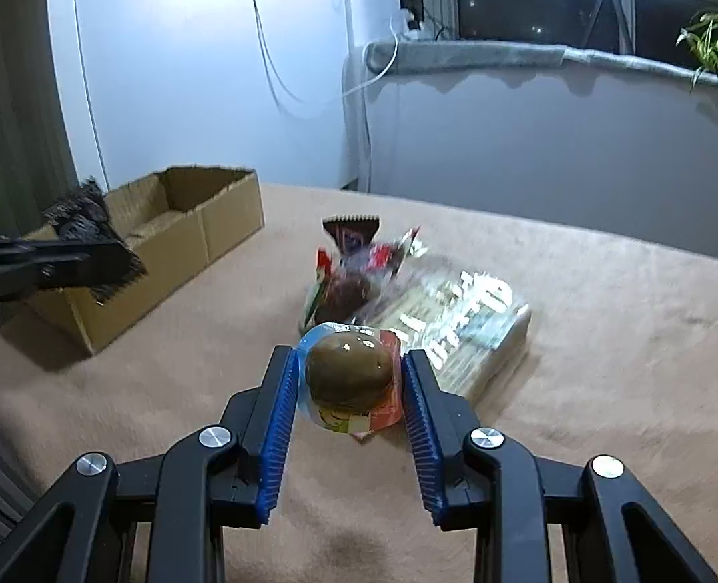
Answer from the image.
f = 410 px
farther object (the point at (662,69) | the cardboard box at (229,221)): The point at (662,69)
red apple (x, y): Not in this picture
Euclidean distance the point at (259,401) to the point at (249,501): 0.028 metres
sensor-to-point at (490,154) distance: 0.785 metres
sachet (x, y): (86,225)
